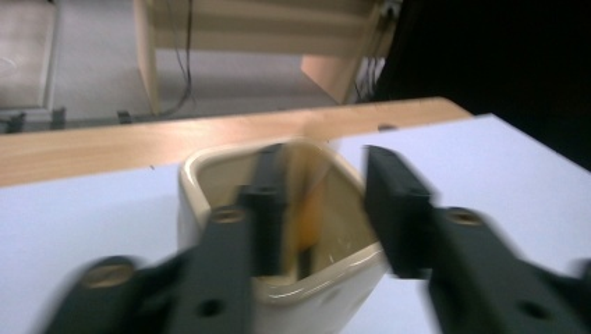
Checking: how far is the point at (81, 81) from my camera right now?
approx. 65.2 inches
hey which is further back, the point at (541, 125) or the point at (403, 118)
the point at (541, 125)
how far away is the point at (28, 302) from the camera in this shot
approx. 6.9 inches
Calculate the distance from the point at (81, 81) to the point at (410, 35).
approx. 68.3 inches
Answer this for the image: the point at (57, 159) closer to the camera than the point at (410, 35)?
yes
